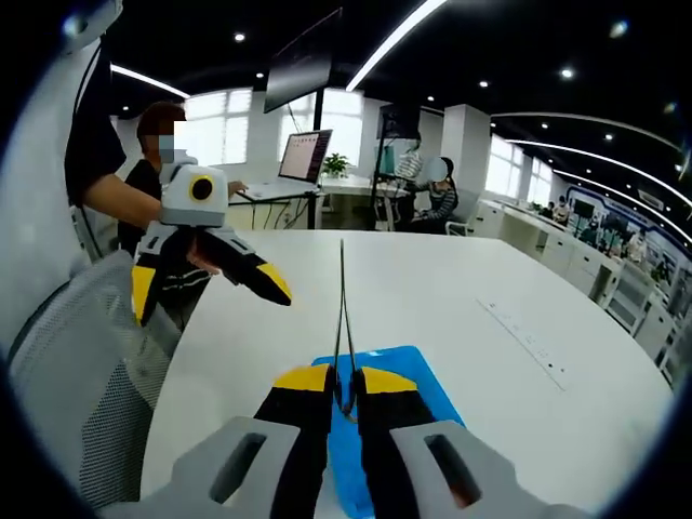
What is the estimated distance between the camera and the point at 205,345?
26.6 centimetres

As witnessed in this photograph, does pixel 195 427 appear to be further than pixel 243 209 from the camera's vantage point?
No

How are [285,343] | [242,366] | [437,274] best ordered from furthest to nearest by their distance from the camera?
1. [437,274]
2. [285,343]
3. [242,366]

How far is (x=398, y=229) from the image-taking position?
8.024 feet

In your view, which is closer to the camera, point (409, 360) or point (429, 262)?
point (409, 360)

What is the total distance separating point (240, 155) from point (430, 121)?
3967 millimetres

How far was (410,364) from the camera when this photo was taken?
0.244 m

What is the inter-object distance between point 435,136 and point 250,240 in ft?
15.899

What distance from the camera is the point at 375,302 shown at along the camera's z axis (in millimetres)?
419

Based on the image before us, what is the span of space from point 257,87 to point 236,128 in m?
0.955

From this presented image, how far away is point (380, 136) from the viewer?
1813mm

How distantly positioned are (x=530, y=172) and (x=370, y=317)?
6935 mm

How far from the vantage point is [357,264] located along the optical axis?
1.828ft

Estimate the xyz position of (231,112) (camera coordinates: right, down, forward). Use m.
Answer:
(-2.260, -2.972, 3.339)

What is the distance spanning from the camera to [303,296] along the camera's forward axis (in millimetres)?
410

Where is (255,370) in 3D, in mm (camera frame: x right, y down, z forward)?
(-115, 133, 249)

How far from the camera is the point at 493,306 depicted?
16.87 inches
